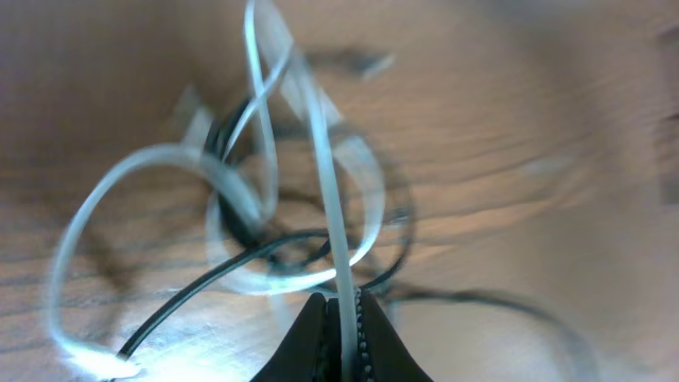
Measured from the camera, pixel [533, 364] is 11 in away.
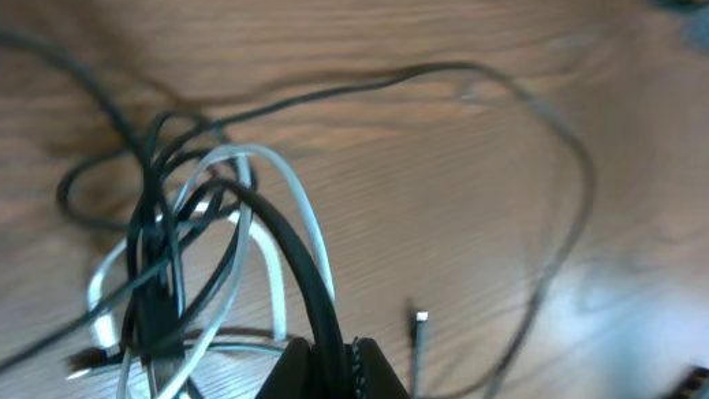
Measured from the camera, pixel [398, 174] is 13 in away.
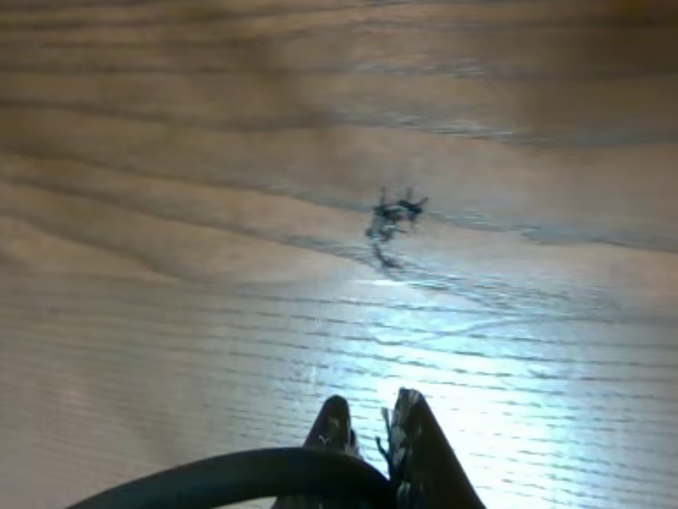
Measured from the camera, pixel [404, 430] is 3 in away.
